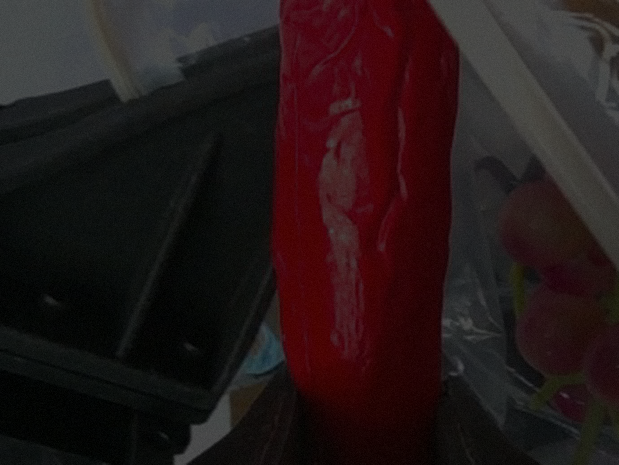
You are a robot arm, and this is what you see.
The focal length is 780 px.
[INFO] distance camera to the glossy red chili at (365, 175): 112 millimeters
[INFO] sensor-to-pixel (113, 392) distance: 160 millimeters
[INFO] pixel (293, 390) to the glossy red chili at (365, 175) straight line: 40 millimeters
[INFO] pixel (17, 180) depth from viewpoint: 146 millimeters
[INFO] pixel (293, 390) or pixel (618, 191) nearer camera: pixel (618, 191)
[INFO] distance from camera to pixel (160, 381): 160 millimeters
